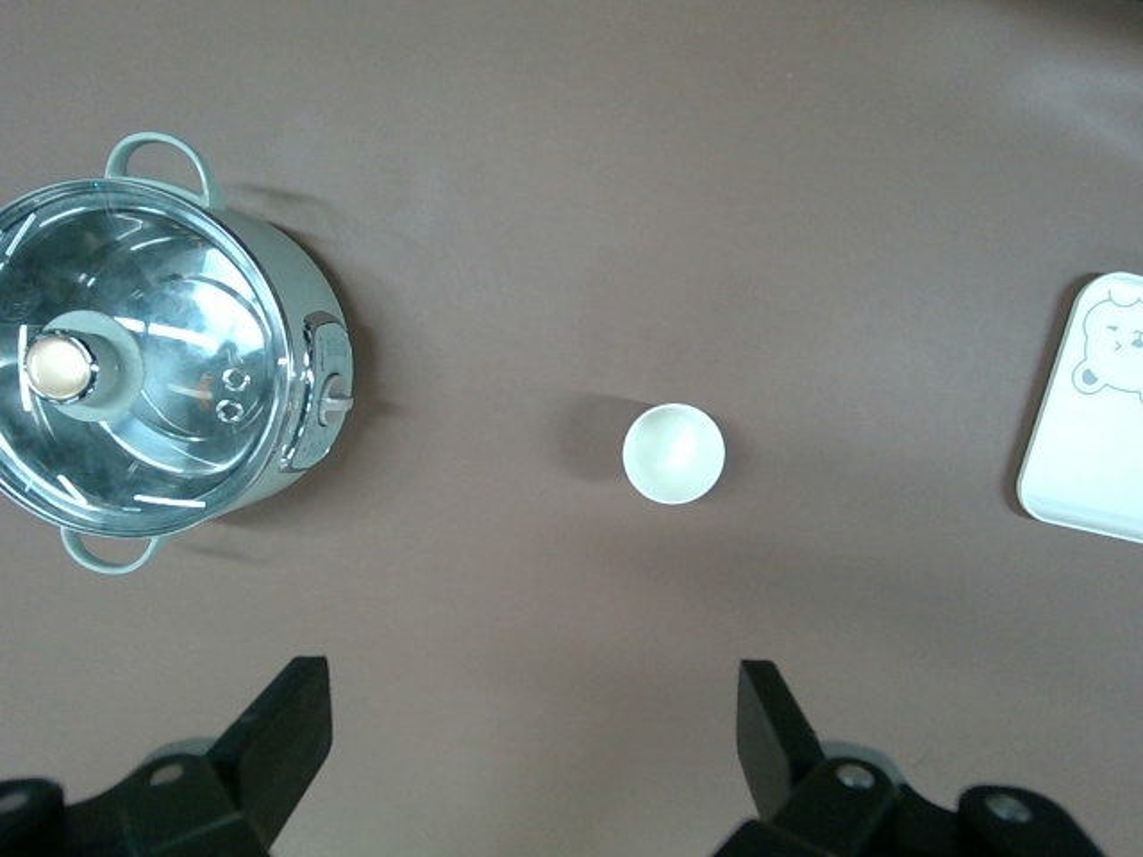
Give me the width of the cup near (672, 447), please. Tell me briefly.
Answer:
7.6 cm wide.
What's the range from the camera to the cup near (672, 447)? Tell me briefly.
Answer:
I'd estimate 53.7 cm.
